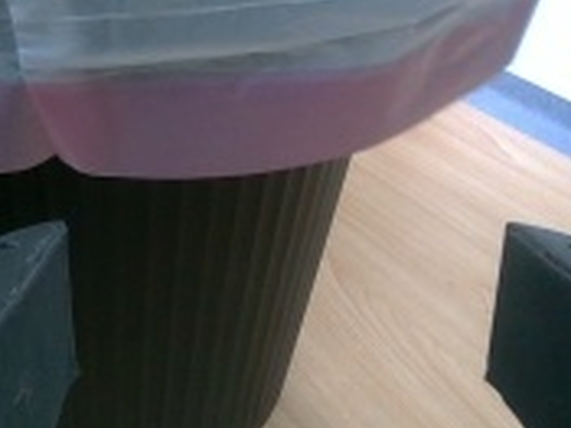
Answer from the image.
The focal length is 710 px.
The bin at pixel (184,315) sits 0.230 m from the camera.
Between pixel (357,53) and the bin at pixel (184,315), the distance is 0.126 m.
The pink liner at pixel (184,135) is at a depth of 0.135 m.
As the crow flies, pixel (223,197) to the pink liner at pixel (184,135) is 0.069 m.
